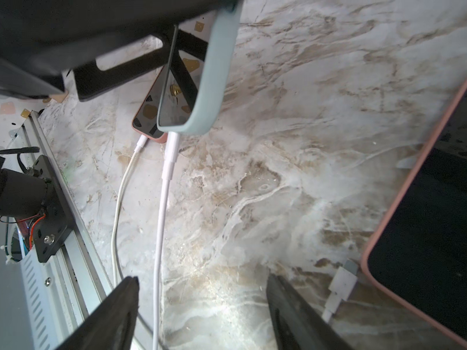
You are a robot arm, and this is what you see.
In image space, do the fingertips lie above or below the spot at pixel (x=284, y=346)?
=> The fingertips appear above the spot at pixel (x=284, y=346) in the frame.
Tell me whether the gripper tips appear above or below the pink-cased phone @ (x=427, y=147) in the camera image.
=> In the camera image, the gripper tips are below the pink-cased phone @ (x=427, y=147).
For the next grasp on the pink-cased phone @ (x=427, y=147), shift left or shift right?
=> That's right.
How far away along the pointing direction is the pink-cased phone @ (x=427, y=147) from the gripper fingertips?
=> It's 5.6 cm.
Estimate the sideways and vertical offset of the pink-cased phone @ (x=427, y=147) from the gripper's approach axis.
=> Go 14.0 cm to the right and 4.6 cm up.
